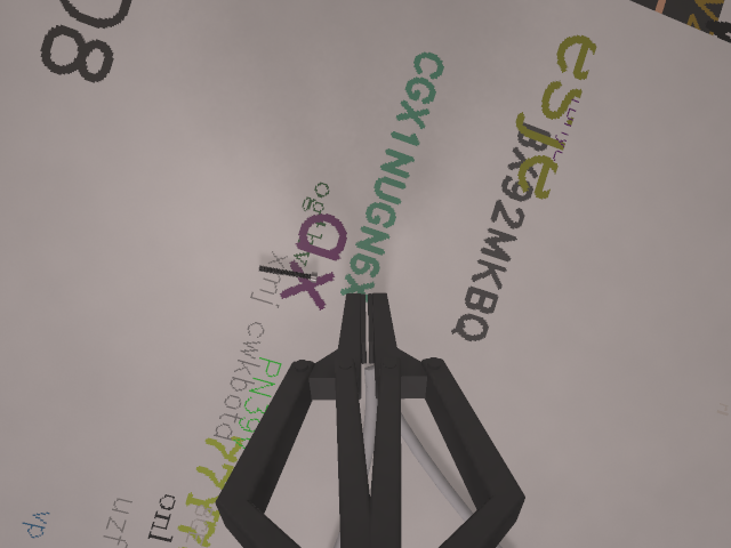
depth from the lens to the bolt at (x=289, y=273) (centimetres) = 17.5
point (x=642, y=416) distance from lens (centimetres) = 19.9
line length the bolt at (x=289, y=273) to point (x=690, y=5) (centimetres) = 23.1
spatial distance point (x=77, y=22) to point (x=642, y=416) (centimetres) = 31.5
